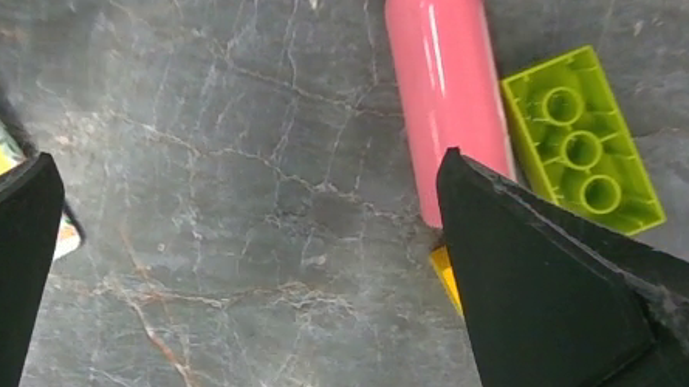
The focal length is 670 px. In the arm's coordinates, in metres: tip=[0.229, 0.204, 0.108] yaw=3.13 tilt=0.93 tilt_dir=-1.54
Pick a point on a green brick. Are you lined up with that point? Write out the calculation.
Green brick: pixel (575, 146)
Where the gripper would land if lowered vertically: (268, 151)
Error right in the picture ≈ 0.106 m
Error up in the picture ≈ 0.002 m
Picture right, in the arm's axes = (cos(yaw), sin(yaw)) = (cos(3.13), sin(3.13)) = (-1.000, 0.012)
Picture up, in the arm's axes = (-sin(yaw), cos(yaw)) = (-0.012, -1.000)
Move = error right × picture right + error up × picture up = 0.106 × (-1.000, 0.012) + 0.002 × (-0.012, -1.000) = (-0.106, -0.001) m
Target = tip + move = (0.229, 0.204) + (-0.106, -0.001) = (0.123, 0.203) m
Length of the move = √((-0.106)² + (-0.001)²) = 0.106 m
Lined up (within 0.02 m)? 0.106 ≥ 0.02, so no
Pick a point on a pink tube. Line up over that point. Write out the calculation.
Pink tube: pixel (438, 34)
Where the gripper would land if lowered vertically: (268, 151)
Error right in the picture ≈ 0.057 m
Error up in the picture ≈ 0.039 m
Picture right, in the arm's axes = (cos(yaw), sin(yaw)) = (cos(3.13), sin(3.13)) = (-1.000, 0.012)
Picture up, in the arm's axes = (-sin(yaw), cos(yaw)) = (-0.012, -1.000)
Move = error right × picture right + error up × picture up = 0.057 × (-1.000, 0.012) + 0.039 × (-0.012, -1.000) = (-0.057, -0.038) m
Target = tip + move = (0.229, 0.204) + (-0.057, -0.038) = (0.172, 0.166) m
Length of the move = √((-0.057)² + (-0.038)²) = 0.069 m
Already lined up (within 0.02 m)? 0.069 ≥ 0.02, so no
